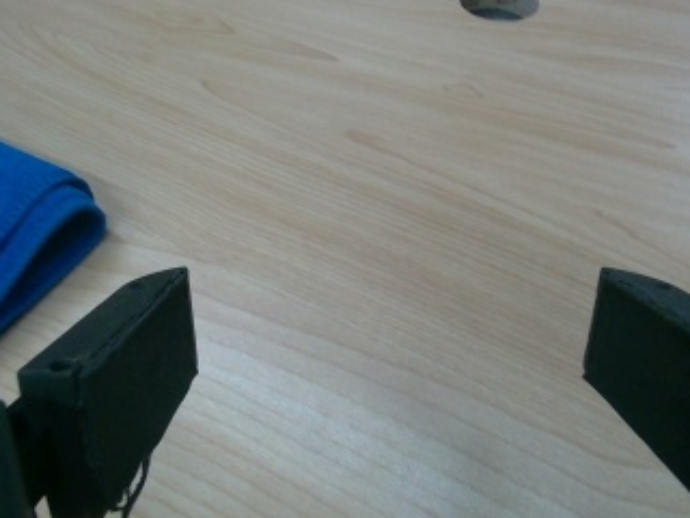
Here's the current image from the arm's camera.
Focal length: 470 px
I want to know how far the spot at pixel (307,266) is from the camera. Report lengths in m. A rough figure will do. about 0.18 meters
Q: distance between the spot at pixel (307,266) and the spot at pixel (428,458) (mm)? about 82 millimeters
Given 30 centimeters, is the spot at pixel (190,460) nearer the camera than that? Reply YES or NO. YES
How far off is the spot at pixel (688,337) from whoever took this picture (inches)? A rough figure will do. about 3 inches
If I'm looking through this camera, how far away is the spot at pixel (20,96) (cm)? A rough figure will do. about 26 centimeters
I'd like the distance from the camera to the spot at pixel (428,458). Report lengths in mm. about 143 millimeters
